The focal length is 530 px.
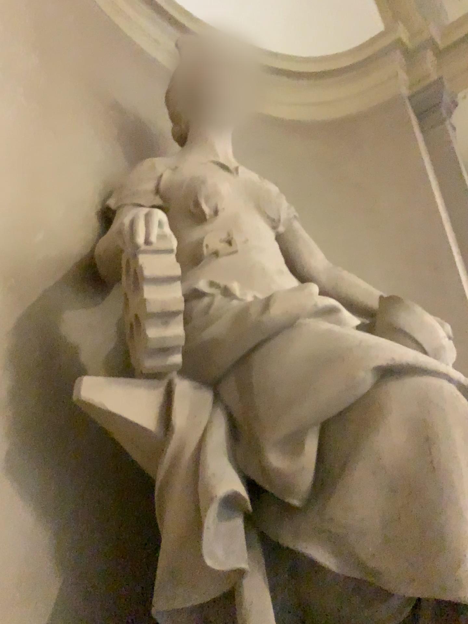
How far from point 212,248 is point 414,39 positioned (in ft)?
10.1

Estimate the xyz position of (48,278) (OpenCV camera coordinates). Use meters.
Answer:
(-0.73, -0.13, 2.07)

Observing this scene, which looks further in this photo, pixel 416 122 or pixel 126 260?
pixel 416 122

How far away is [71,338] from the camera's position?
210 cm

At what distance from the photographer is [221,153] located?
2602 millimetres

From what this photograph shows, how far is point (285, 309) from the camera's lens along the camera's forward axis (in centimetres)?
165

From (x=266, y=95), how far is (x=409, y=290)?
1.93 meters

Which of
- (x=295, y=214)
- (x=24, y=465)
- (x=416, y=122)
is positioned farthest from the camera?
(x=416, y=122)

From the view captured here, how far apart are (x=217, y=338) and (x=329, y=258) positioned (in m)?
2.13

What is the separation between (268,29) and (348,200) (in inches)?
62.3

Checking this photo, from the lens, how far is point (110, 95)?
9.68ft

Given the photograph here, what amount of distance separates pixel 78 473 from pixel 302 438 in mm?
939

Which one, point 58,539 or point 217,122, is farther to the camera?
point 217,122

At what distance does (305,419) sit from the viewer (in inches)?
55.9

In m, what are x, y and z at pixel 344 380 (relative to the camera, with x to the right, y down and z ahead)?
(0.29, 0.19, 1.42)

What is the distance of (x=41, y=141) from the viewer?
223cm

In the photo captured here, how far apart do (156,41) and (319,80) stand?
1384 millimetres

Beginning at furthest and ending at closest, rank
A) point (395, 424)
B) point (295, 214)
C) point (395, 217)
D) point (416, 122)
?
point (416, 122), point (395, 217), point (295, 214), point (395, 424)

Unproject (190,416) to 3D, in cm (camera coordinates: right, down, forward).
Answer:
(-14, 33, 164)

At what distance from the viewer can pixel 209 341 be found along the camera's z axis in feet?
5.56

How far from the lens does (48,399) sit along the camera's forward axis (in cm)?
190

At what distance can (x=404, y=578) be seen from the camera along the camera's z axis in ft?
4.04

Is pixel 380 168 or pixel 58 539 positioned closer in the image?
pixel 58 539
